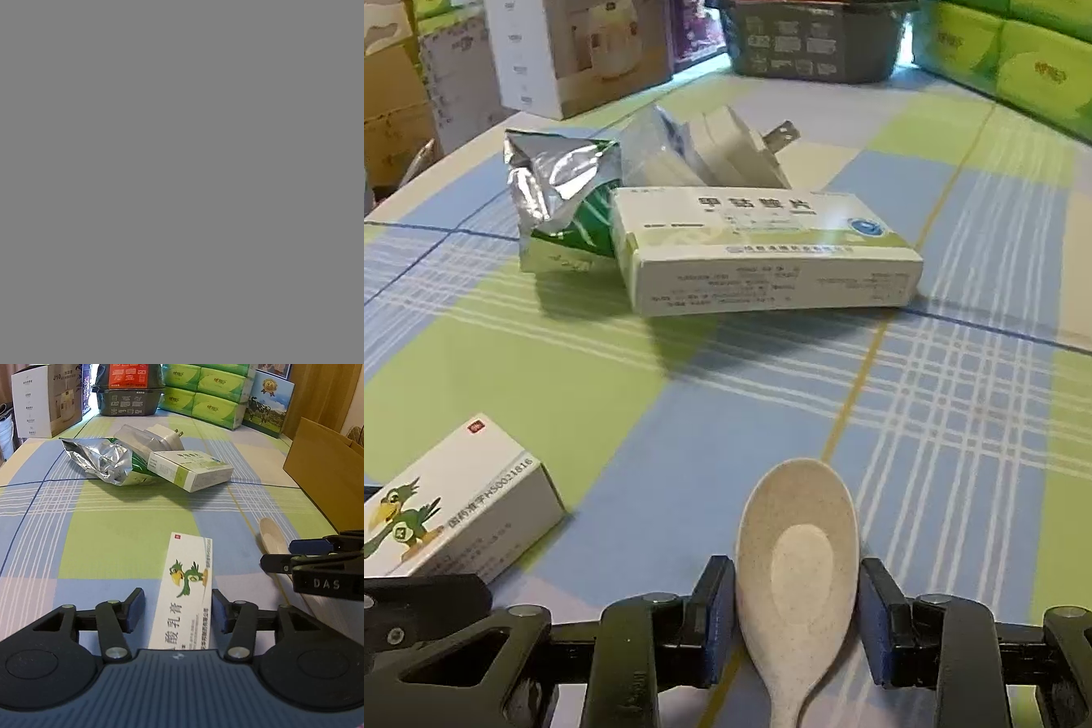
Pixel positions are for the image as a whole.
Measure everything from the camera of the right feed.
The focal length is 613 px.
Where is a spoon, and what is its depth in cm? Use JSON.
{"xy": [797, 572], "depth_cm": 14.4}
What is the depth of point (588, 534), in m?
0.186
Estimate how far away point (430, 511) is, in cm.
15.7
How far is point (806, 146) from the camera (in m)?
0.402
